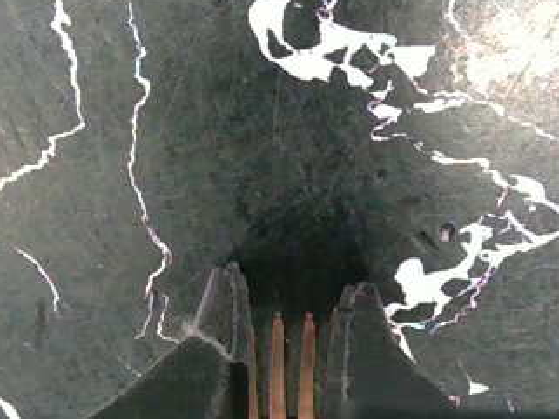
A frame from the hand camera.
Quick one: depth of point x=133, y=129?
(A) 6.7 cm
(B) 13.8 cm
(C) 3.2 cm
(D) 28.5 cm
B
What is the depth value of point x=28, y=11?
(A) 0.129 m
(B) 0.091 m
A
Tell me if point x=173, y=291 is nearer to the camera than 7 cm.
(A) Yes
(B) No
B
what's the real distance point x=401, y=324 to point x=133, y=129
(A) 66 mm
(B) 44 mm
A
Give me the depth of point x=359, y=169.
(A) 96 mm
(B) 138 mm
B
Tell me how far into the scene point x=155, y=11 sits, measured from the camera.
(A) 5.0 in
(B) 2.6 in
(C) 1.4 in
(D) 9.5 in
A
